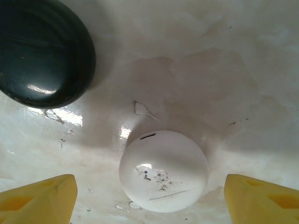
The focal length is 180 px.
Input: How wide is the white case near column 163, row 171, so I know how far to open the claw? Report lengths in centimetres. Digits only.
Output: 4.9
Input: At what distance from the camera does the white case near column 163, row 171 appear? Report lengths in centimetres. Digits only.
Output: 9.3
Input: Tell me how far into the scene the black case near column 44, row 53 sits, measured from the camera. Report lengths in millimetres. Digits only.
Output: 73
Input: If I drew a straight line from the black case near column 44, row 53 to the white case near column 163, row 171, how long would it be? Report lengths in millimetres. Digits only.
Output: 75
